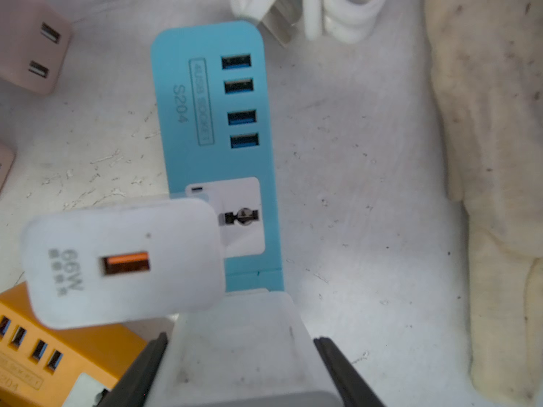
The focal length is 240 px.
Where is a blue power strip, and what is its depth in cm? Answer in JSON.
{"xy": [214, 159], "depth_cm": 11.1}
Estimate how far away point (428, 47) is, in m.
0.129
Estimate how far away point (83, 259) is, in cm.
6.3
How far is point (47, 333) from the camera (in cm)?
12.7
